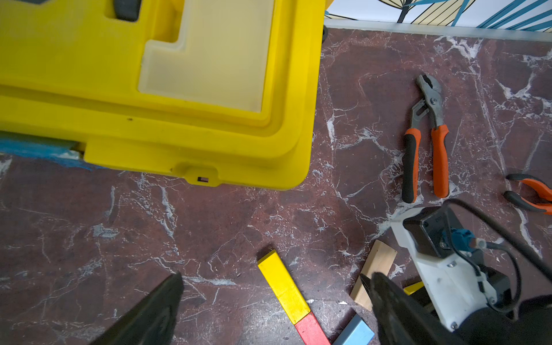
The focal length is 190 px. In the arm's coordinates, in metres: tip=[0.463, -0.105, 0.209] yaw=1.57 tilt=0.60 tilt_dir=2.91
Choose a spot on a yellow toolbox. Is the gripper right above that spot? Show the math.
Yellow toolbox: pixel (181, 92)
Where the gripper would land: (256, 225)
Offset right in the picture ≈ -0.051 m
Offset up in the picture ≈ 0.093 m
Picture right, in the arm's axes = (cos(yaw), sin(yaw)) = (cos(1.57), sin(1.57)) = (0.001, 1.000)
Picture up, in the arm's axes = (-sin(yaw), cos(yaw)) = (-1.000, 0.001)
Move = offset right × picture right + offset up × picture up = -0.051 × (0.001, 1.000) + 0.093 × (-1.000, 0.001) = (-0.093, -0.051) m
Target = tip + move = (0.463, -0.105) + (-0.093, -0.051) = (0.370, -0.156) m
Length of the move = √((-0.093)² + (-0.051)²) = 0.106 m
Lined up (within 0.02 m)? 0.106 ≥ 0.02, so no
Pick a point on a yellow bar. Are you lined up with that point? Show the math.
Yellow bar: pixel (271, 265)
Where the gripper would land: (256, 225)
Offset right in the picture ≈ 0.020 m
Offset up in the picture ≈ -0.049 m
Picture right, in the arm's axes = (cos(yaw), sin(yaw)) = (cos(1.57), sin(1.57)) = (0.001, 1.000)
Picture up, in the arm's axes = (-sin(yaw), cos(yaw)) = (-1.000, 0.001)
Move = offset right × picture right + offset up × picture up = 0.020 × (0.001, 1.000) + (-0.049) × (-1.000, 0.001) = (0.049, 0.020) m
Target = tip + move = (0.463, -0.105) + (0.049, 0.020) = (0.512, -0.085) m
Length of the move = √(0.049² + 0.020²) = 0.053 m
Lined up (within 0.02 m)? 0.053 ≥ 0.02, so no
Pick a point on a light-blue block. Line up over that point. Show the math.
Light-blue block: pixel (355, 331)
Where the gripper would land: (256, 225)
Offset right in the picture ≈ 0.139 m
Offset up in the picture ≈ -0.138 m
Picture right, in the arm's axes = (cos(yaw), sin(yaw)) = (cos(1.57), sin(1.57)) = (0.001, 1.000)
Picture up, in the arm's axes = (-sin(yaw), cos(yaw)) = (-1.000, 0.001)
Move = offset right × picture right + offset up × picture up = 0.139 × (0.001, 1.000) + (-0.138) × (-1.000, 0.001) = (0.138, 0.139) m
Target = tip + move = (0.463, -0.105) + (0.138, 0.139) = (0.601, 0.034) m
Length of the move = √(0.138² + 0.139²) = 0.196 m
Lined up before moving (within 0.02 m)? 0.196 ≥ 0.02, so no
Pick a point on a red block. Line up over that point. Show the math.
Red block: pixel (309, 329)
Where the gripper would land: (256, 225)
Offset right in the picture ≈ 0.073 m
Offset up in the picture ≈ -0.131 m
Picture right, in the arm's axes = (cos(yaw), sin(yaw)) = (cos(1.57), sin(1.57)) = (0.001, 1.000)
Picture up, in the arm's axes = (-sin(yaw), cos(yaw)) = (-1.000, 0.001)
Move = offset right × picture right + offset up × picture up = 0.073 × (0.001, 1.000) + (-0.131) × (-1.000, 0.001) = (0.131, 0.073) m
Target = tip + move = (0.463, -0.105) + (0.131, 0.073) = (0.594, -0.032) m
Length of the move = √(0.131² + 0.073²) = 0.150 m
Lined up before moving (within 0.02 m)? 0.150 ≥ 0.02, so no
